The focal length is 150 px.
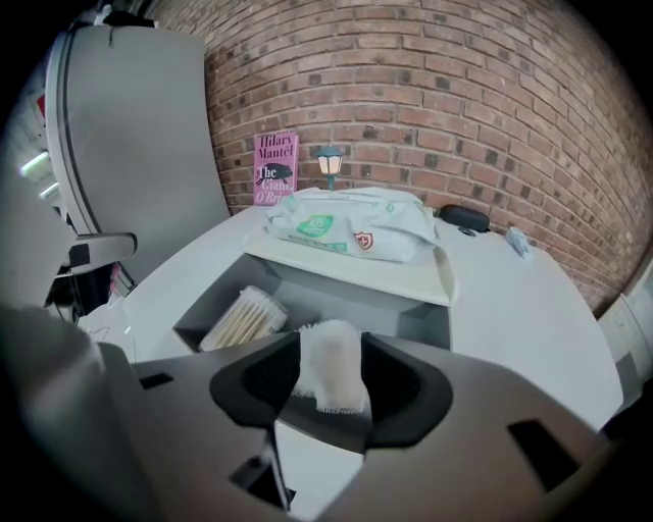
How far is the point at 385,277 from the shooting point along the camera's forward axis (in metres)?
0.135

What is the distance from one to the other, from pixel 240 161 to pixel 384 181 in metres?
0.577

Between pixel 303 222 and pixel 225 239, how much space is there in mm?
309

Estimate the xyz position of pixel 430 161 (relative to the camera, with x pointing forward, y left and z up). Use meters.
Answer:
(0.358, -0.296, 0.285)

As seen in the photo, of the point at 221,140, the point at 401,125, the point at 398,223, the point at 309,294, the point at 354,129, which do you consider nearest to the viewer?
the point at 398,223

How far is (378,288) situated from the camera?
0.132m

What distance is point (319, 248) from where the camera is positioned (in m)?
0.162

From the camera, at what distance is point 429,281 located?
12.6 centimetres

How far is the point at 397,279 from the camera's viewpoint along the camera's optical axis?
132 millimetres

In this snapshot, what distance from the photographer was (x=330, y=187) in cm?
43.1

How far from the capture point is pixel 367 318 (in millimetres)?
174

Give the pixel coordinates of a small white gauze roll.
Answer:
[329, 366]

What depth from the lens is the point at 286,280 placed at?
0.218m

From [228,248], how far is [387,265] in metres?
0.337

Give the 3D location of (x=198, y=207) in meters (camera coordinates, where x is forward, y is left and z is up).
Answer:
(0.486, 0.510, 0.205)

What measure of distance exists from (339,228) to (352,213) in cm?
1.8

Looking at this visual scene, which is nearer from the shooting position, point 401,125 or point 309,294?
point 309,294

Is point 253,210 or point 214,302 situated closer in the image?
point 214,302
